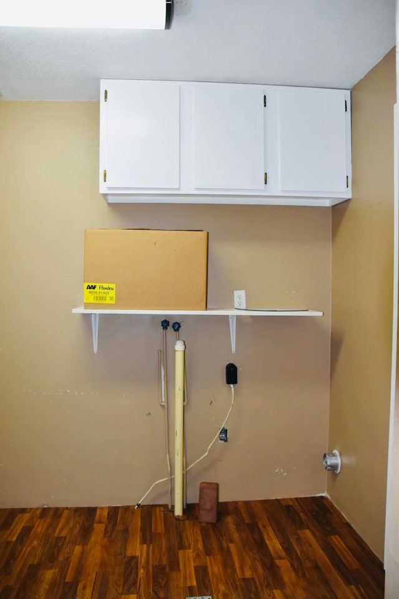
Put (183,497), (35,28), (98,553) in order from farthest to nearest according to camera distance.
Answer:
(183,497) → (98,553) → (35,28)

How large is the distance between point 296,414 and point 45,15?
7.70 ft

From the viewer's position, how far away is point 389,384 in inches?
73.9

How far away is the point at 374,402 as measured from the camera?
2.02m

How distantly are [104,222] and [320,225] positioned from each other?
1307mm

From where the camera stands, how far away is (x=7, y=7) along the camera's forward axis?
1.48 m

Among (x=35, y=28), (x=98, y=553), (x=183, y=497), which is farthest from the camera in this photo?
(x=183, y=497)

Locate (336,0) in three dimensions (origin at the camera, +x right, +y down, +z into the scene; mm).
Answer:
(512, -1119, 1527)

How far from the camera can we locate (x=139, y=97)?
6.88 feet

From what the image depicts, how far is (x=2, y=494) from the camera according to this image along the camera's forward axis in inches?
94.6

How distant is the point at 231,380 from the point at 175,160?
50.7 inches

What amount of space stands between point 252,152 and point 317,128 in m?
0.38

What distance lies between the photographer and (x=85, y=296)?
2.13 meters

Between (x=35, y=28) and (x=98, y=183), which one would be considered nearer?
(x=35, y=28)

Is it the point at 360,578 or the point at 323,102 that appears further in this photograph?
the point at 323,102

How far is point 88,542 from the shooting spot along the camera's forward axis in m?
2.07

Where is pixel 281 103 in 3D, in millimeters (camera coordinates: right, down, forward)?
(433, -1036, 2154)

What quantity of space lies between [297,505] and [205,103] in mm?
2332

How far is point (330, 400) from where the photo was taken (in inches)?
99.5

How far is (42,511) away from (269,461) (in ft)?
4.51

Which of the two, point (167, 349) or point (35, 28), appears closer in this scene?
point (35, 28)

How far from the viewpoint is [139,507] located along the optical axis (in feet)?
7.95

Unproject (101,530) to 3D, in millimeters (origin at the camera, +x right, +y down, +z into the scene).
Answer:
(-522, 1233, 2184)
